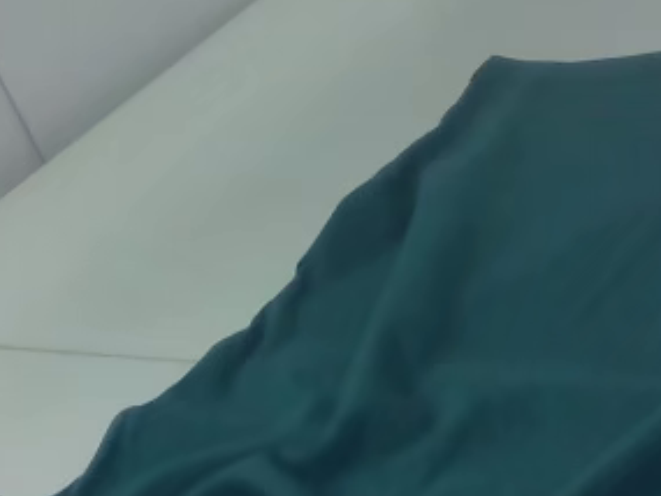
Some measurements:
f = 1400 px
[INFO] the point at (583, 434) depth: 468 mm
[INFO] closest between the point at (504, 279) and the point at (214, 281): The point at (504, 279)
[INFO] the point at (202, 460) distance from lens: 537 mm
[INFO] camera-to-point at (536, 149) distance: 670 mm
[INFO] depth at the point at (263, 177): 808 mm
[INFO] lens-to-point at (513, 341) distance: 533 mm
